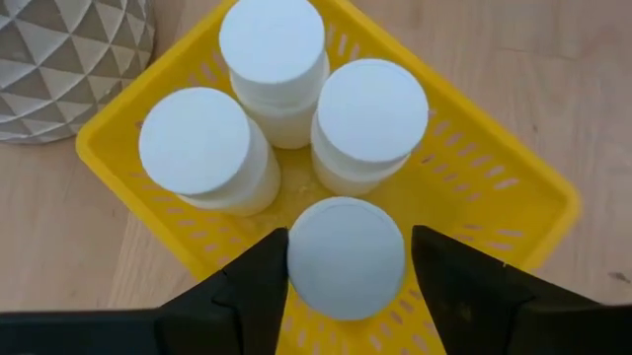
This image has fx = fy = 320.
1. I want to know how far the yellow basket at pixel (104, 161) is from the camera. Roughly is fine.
It's 0.11m away.
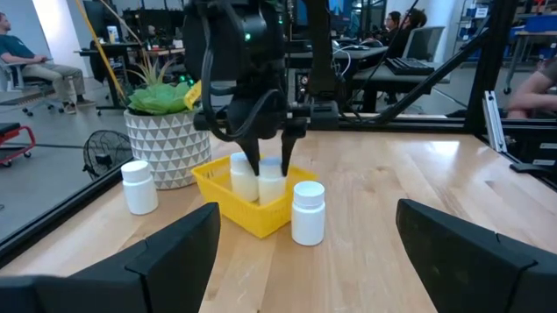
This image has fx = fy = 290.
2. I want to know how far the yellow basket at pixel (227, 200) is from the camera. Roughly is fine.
It's 0.38m away.
